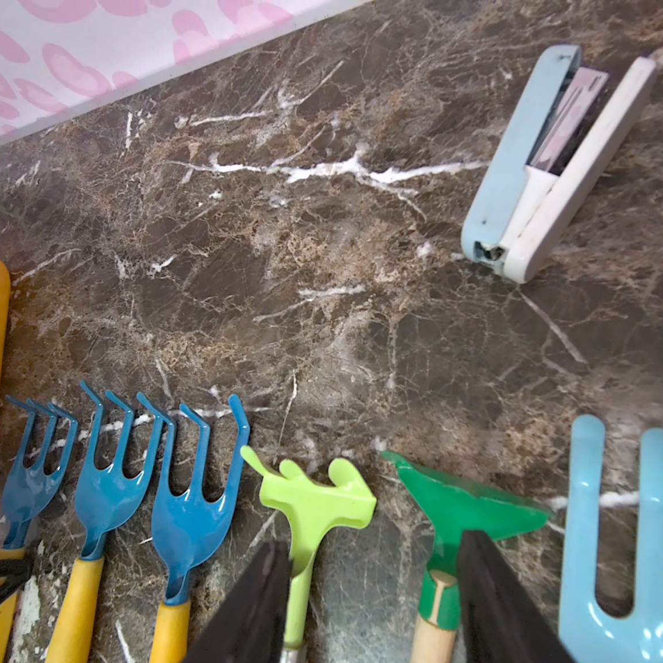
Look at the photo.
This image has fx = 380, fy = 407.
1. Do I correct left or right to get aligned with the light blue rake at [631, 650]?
Right.
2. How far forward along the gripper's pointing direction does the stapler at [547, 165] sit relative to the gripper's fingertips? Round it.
~13cm.
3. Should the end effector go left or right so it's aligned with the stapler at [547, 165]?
Right.
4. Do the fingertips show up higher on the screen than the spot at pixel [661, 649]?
Yes.
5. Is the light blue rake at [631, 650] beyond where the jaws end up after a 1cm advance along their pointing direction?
Yes.
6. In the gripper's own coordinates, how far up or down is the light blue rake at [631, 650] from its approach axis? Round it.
Down: 8cm.
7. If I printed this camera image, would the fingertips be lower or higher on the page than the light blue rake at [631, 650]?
Higher.
